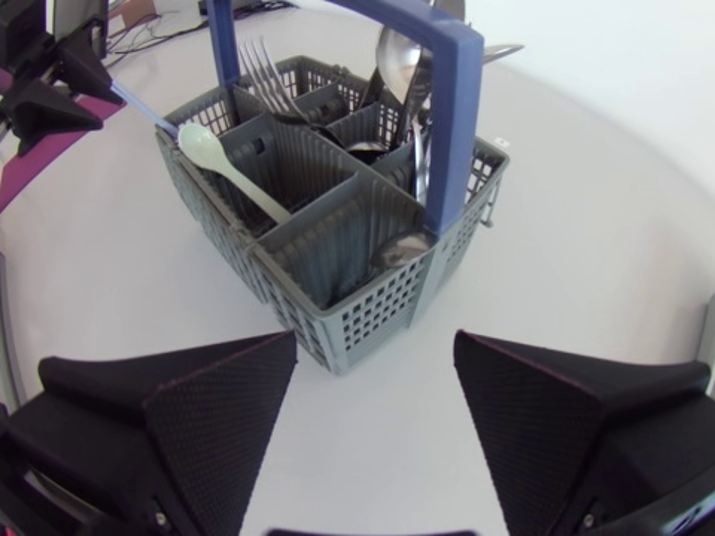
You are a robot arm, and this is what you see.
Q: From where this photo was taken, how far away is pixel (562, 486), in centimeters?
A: The camera is 4.9 cm from pixel (562, 486).
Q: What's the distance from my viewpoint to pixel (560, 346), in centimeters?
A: 23.9 cm from the camera.
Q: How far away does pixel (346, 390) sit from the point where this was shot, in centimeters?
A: The camera is 22.8 cm from pixel (346, 390).
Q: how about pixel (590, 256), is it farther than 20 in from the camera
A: no
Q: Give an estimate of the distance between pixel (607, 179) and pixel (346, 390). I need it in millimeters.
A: Looks like 416 mm.
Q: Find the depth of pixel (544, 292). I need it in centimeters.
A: That's 26.6 cm.
